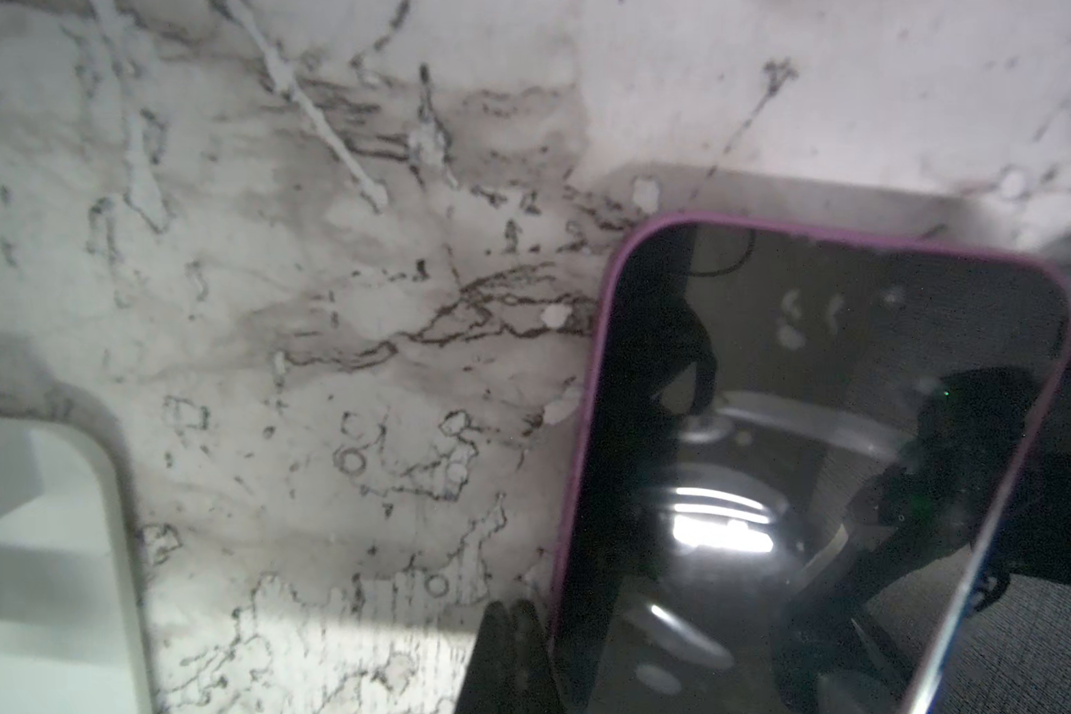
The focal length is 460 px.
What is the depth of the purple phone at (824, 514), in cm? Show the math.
Physical span: about 7.6 cm
Endpoints: (571, 475), (992, 540)
Span in the image = sqrt((992 - 571)^2 + (540 - 475)^2) = 426 px
Depth = focal length * physical span / span in the image = 460 * 7.6 / 426 = 8.2 cm
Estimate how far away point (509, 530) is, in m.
0.093
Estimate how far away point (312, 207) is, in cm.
7.9
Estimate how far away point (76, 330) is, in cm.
8.5
